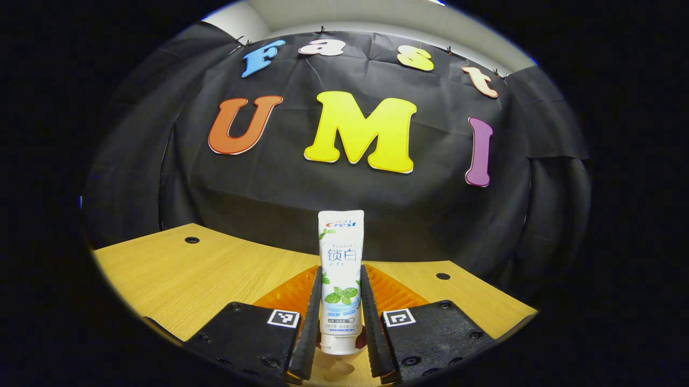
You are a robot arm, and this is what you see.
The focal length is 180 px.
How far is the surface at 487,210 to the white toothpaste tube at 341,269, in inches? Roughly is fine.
About 27 in, straight-line.
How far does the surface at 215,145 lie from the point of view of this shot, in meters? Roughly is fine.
Approximately 0.50 m.
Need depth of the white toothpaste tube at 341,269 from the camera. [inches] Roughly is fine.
Close to 5 in.
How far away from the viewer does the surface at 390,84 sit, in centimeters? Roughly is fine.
That's 51 cm.
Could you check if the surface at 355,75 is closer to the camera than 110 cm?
Yes.
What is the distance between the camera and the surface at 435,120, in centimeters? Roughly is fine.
Estimated at 52 cm.
